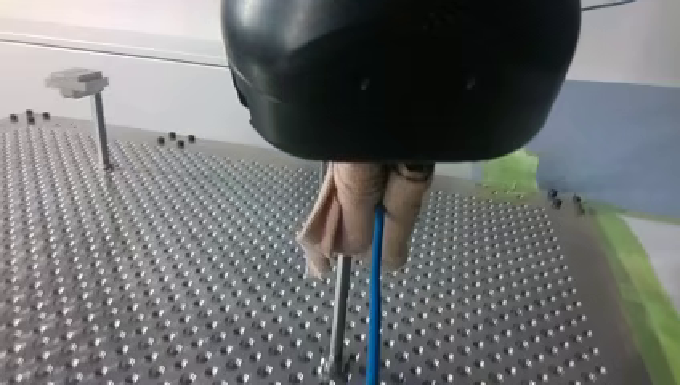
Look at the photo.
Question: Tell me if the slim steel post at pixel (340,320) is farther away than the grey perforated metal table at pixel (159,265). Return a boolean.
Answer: False

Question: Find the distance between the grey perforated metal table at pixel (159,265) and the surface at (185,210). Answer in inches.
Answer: It comes to 4.1 inches.

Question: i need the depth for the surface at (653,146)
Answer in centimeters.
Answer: The depth is 77.0 centimeters.

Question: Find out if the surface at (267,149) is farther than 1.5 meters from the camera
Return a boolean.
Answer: False

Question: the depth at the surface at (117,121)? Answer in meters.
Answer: 1.213 meters.

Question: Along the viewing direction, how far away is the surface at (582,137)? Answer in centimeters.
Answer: Close to 80.0 centimeters.

